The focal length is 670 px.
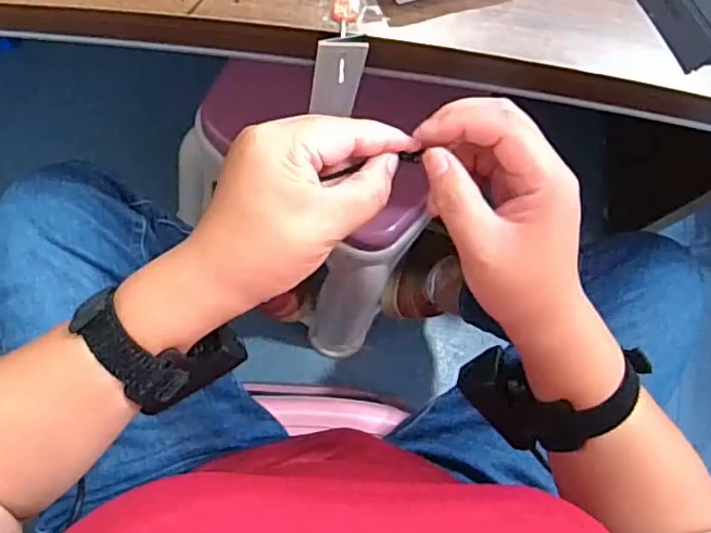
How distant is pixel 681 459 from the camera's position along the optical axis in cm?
35.7

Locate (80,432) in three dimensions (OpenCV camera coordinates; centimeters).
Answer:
(-13.3, 8.7, 31.1)

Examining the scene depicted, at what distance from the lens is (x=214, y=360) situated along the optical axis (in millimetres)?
360

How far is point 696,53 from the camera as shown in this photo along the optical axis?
0.446 m

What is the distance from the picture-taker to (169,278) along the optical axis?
1.005 ft

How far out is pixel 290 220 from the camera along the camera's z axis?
299mm

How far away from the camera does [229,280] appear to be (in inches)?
11.84

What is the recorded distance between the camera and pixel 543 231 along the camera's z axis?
12.28 inches

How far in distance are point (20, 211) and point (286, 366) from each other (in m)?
0.658

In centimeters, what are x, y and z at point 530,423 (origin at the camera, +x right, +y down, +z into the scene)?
(10.8, 9.5, 38.8)

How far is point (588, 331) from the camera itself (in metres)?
0.337

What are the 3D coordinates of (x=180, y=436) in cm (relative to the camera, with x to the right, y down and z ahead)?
(-13.1, 13.6, 50.4)

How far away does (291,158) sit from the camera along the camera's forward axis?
0.291m
